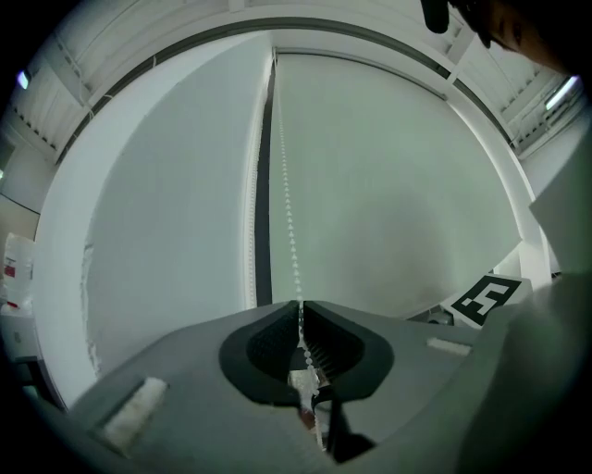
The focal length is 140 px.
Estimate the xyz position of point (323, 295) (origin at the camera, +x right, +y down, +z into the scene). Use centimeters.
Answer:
(3.8, 8.8, 19.3)

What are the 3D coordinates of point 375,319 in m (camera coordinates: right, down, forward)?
(0.045, 0.049, 0.067)

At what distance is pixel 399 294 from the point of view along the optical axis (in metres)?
0.190

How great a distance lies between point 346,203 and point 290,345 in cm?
21.6

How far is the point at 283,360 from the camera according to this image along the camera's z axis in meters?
0.077

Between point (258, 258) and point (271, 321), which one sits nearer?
point (271, 321)

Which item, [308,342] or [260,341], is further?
[308,342]

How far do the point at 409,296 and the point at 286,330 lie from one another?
0.228 m

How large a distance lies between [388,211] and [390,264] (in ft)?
0.311

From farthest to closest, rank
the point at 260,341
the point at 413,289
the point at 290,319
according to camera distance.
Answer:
the point at 413,289
the point at 290,319
the point at 260,341

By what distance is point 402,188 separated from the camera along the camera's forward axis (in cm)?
23.8

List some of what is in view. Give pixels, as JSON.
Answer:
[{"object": "bead chain", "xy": [289, 223]}]

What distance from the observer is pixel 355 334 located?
57mm

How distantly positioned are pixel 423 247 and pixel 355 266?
5.83 inches

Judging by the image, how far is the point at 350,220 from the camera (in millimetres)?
221

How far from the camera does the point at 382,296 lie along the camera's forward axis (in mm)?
191

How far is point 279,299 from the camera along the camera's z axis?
19.2 cm

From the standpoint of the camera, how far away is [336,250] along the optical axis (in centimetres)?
21.0
